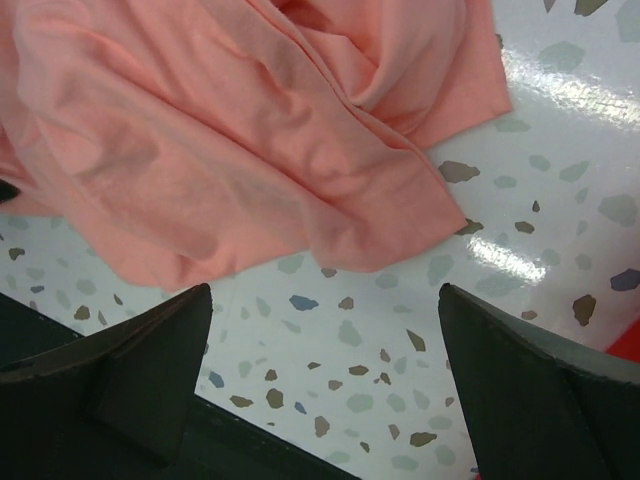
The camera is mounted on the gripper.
How far must I translate sideways so my jaws align with the pink cloth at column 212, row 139? Reply in plain English. Answer: Around 55 millimeters left.
If the end effector travels 190 millimeters straight along where it's pointed, does it stop short of the pink cloth? Return a boolean. Answer: False
